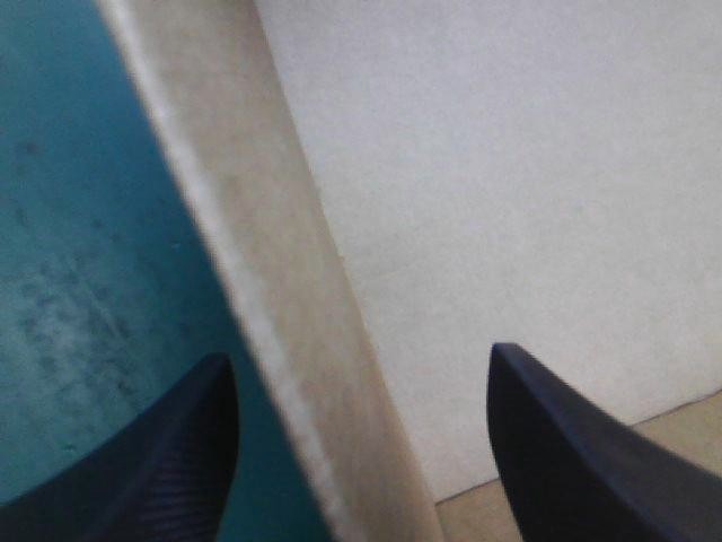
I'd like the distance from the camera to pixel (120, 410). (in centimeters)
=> 17.6
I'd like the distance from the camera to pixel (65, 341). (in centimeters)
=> 16.9
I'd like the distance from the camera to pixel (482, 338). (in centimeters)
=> 18.4
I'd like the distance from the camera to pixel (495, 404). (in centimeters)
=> 11.3
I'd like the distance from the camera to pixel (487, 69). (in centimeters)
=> 16.6
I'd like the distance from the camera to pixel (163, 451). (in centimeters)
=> 8.1
